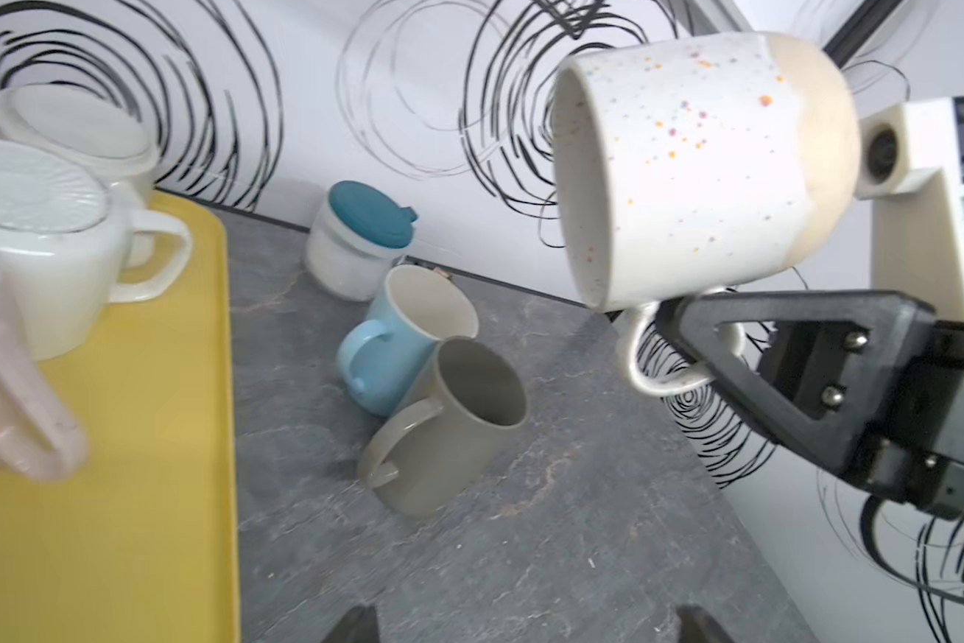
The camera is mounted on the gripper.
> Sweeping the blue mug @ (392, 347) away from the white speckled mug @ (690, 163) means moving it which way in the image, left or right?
left
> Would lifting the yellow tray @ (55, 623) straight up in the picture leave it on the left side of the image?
yes
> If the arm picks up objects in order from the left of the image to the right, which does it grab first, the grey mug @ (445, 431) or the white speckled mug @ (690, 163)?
the grey mug
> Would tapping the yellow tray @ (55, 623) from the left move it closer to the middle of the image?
yes
